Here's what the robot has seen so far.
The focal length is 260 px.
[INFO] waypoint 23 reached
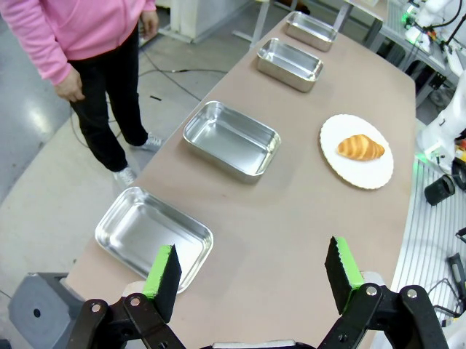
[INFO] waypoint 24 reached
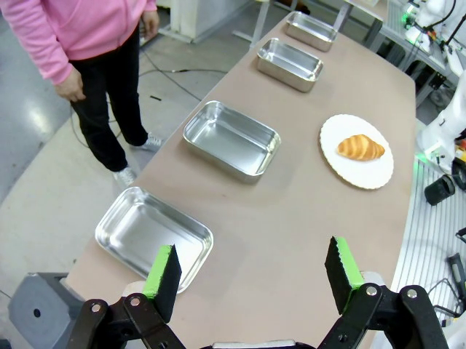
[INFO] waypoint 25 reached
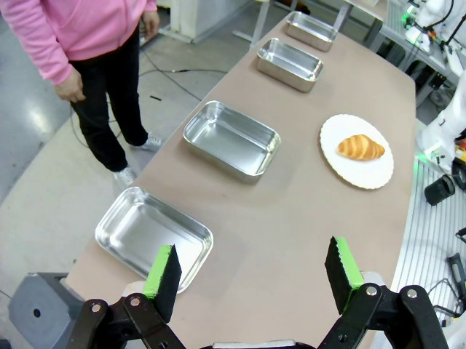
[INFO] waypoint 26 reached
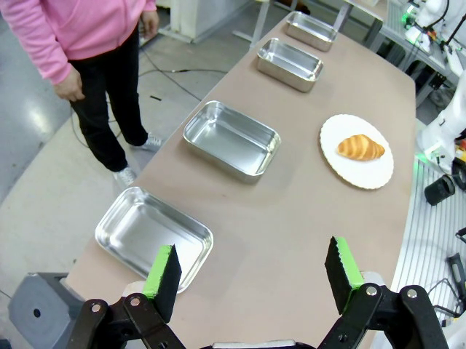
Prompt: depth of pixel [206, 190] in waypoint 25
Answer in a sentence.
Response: From where the picture was taken, pixel [206, 190] in waypoint 25 is about 530 millimeters away.

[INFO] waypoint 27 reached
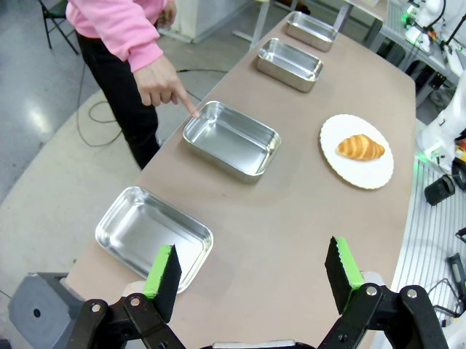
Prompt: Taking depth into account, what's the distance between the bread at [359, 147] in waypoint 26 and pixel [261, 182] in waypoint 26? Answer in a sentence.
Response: Measured point to point, the bread at [359, 147] in waypoint 26 and pixel [261, 182] in waypoint 26 are 266 millimeters apart.

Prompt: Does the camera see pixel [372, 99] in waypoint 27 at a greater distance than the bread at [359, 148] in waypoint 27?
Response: yes

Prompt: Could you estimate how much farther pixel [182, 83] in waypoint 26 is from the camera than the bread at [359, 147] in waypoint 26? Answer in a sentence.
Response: Measured from the camera, pixel [182, 83] in waypoint 26 sits behind the bread at [359, 147] in waypoint 26 by 1268 millimeters.

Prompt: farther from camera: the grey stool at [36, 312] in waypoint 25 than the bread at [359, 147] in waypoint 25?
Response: yes

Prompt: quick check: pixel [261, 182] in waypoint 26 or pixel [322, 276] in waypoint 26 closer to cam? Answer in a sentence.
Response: Comparing how far pixel [261, 182] in waypoint 26 and pixel [322, 276] in waypoint 26 are from the camera, the nearer is pixel [322, 276] in waypoint 26.

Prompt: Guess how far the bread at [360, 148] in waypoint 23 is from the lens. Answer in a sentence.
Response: The depth at the bread at [360, 148] in waypoint 23 is 590 millimeters.

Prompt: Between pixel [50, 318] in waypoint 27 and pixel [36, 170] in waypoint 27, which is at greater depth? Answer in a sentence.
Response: Comparing pixel [50, 318] in waypoint 27 with pixel [36, 170] in waypoint 27, the object at greater depth is pixel [36, 170] in waypoint 27.

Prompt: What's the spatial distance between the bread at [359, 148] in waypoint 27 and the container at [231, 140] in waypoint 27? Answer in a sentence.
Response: The straight-line distance between the bread at [359, 148] in waypoint 27 and the container at [231, 140] in waypoint 27 is 312 millimeters.

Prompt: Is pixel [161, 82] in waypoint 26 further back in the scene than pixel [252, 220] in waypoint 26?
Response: yes

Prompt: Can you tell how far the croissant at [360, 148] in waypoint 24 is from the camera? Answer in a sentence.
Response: In camera coordinates, the croissant at [360, 148] in waypoint 24 has a depth of 591 millimeters.

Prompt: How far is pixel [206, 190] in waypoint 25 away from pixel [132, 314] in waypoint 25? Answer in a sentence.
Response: The vector from pixel [206, 190] in waypoint 25 to pixel [132, 314] in waypoint 25 has a length of 445 millimeters.

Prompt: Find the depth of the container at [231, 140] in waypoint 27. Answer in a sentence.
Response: The distance between the lens and the container at [231, 140] in waypoint 27 is 589 millimeters.

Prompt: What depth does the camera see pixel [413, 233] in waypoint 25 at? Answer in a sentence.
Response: The image puts pixel [413, 233] in waypoint 25 at a depth of 723 millimeters.

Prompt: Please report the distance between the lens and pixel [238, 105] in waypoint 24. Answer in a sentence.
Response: Measured from the camera, pixel [238, 105] in waypoint 24 is 644 millimeters away.

